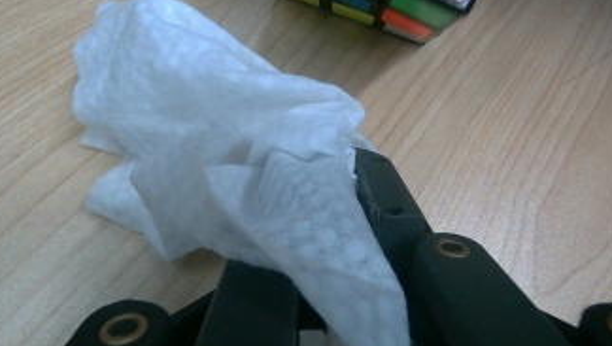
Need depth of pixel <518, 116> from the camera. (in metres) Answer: ~0.135 m
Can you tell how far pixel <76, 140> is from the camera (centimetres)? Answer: ~11.0 cm
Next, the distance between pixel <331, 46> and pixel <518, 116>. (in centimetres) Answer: ~6.5 cm
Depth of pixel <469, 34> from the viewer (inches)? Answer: ~5.7 in
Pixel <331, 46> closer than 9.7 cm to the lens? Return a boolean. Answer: False
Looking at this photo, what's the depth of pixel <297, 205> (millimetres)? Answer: ~68 mm
